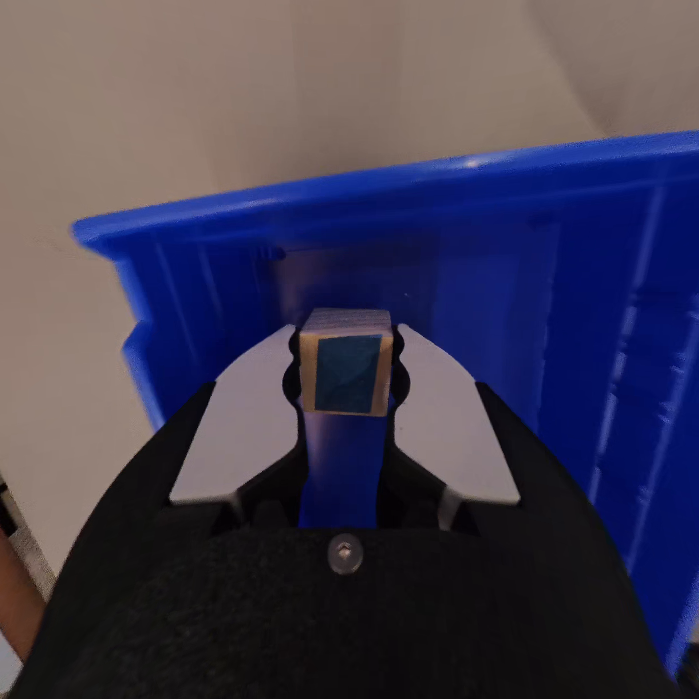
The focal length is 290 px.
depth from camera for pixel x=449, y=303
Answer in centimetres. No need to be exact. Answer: 19
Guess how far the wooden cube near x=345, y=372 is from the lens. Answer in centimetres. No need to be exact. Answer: 12
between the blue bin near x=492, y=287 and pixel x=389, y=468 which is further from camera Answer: blue bin near x=492, y=287
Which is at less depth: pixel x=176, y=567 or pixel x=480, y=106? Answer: pixel x=176, y=567
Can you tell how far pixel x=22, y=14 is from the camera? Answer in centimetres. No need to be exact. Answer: 14
